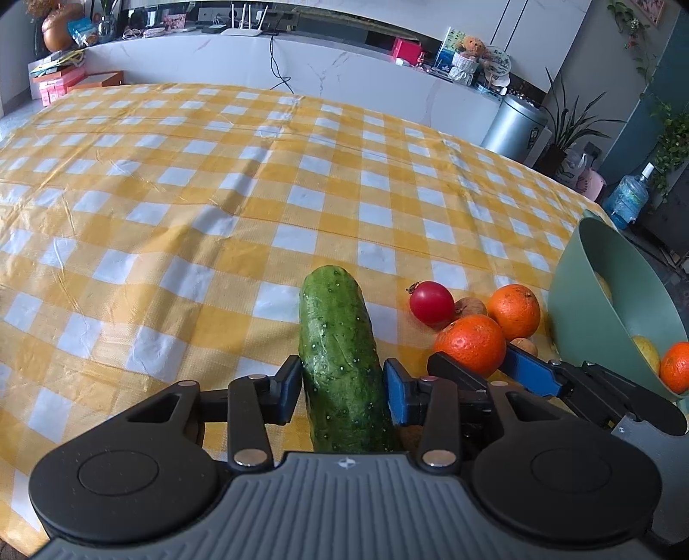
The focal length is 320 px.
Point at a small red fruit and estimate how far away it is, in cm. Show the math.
Location: (431, 302)
Edge pixels: (427, 281), (436, 327)
Span in the image = √((436 − 427)² + (327 − 281)²) = 47 px
Physical span ≈ 3.2 cm
Depth = focal length × physical span ÷ span in the image = 320 × 3.2 ÷ 47 = 21.8 cm
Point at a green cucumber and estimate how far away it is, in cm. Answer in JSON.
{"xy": [348, 409], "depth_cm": 12.1}
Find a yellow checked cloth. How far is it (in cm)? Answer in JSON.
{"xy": [168, 220], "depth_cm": 21.6}
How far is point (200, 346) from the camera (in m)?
0.167
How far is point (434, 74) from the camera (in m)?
1.333
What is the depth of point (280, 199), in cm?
26.1
